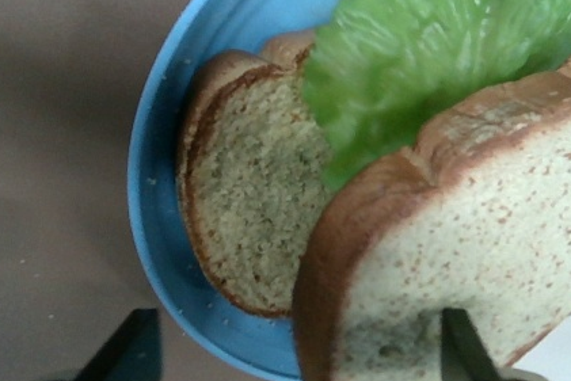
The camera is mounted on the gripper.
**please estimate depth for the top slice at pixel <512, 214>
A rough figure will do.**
I'd say 13 cm.

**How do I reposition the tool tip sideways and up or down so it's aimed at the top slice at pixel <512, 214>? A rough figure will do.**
You'd go 5 cm right and 4 cm up.

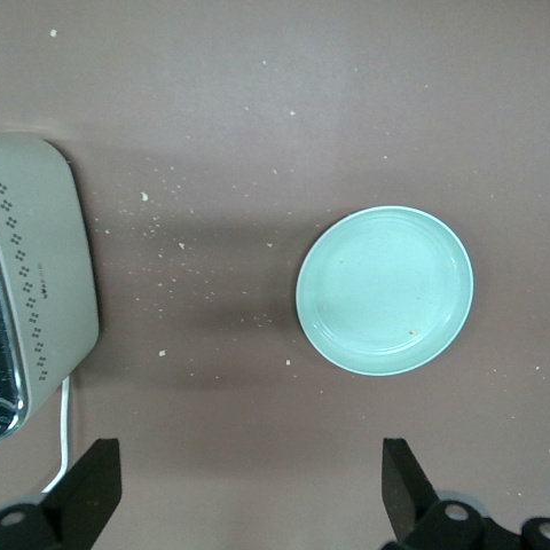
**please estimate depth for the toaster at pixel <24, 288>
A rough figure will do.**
I'd say 35 cm.

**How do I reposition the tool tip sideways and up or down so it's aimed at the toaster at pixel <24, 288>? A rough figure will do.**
You'd go 19 cm left and 4 cm up.

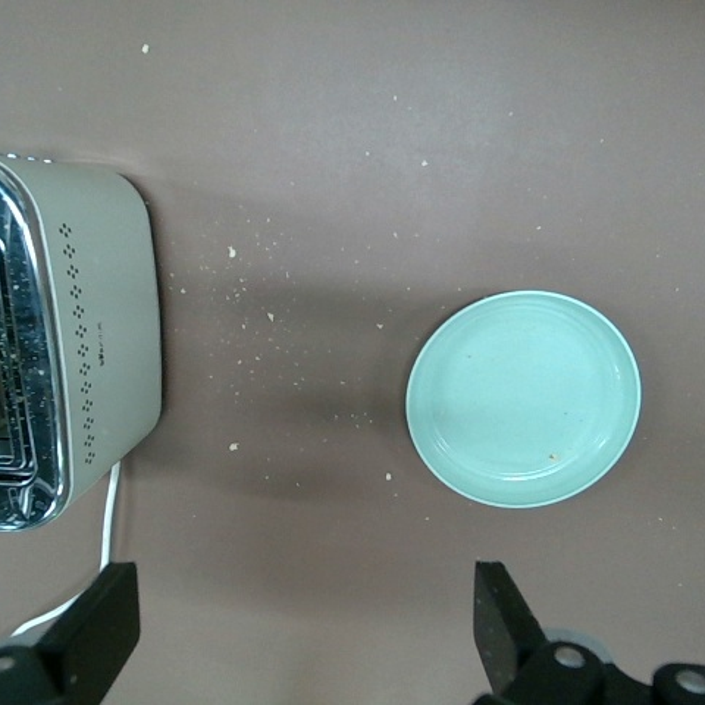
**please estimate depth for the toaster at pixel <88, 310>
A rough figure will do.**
I'd say 39 cm.

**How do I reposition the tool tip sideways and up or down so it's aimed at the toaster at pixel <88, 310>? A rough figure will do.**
You'd go 16 cm left and 8 cm up.

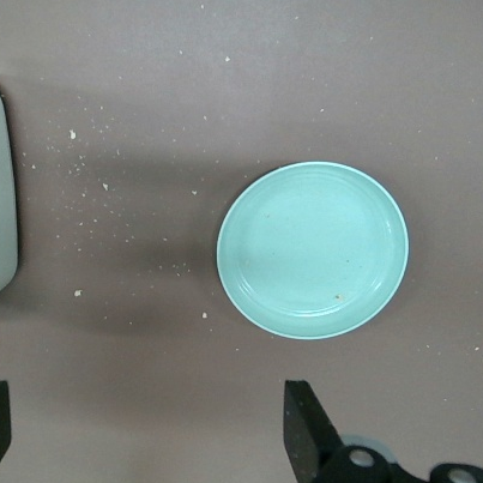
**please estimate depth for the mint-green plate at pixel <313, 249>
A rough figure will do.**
I'd say 51 cm.

